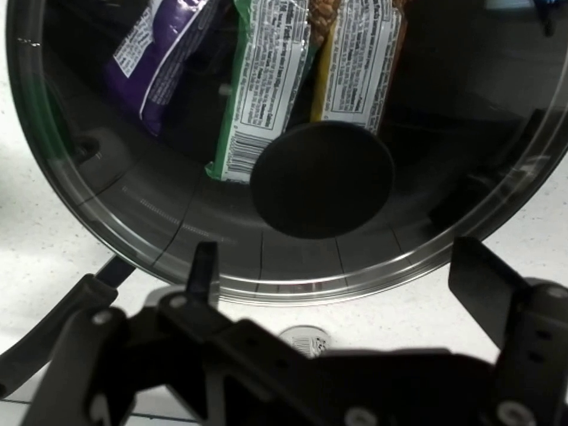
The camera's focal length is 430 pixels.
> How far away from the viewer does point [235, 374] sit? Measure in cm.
8.8 cm
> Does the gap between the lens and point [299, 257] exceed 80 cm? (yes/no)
No
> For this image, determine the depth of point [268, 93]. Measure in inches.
9.3 in
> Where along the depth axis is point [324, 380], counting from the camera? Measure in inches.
3.1 in
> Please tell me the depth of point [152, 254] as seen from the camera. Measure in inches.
10.9 in
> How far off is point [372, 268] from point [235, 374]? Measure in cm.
22.8 cm
